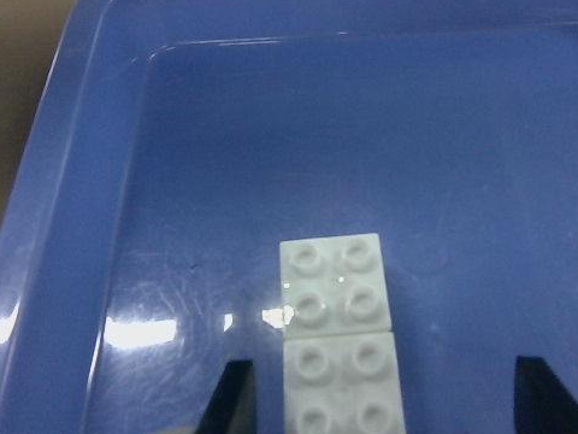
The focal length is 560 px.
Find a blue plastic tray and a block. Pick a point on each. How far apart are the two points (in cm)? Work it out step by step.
Blue plastic tray: at (506, 109), depth ≈ 23.7 cm
Block: at (343, 409), depth ≈ 15.3 cm
Gap across the image ≈ 11.6 cm
Depth gap = 23.7 − 15.3 = 8.4 cm
Total distance = √(gap across the image² + depth gap²) = √(11.6² + 8.4²) = 14.3 cm
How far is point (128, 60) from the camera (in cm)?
24.8
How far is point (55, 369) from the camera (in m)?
0.17
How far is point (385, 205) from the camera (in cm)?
21.1
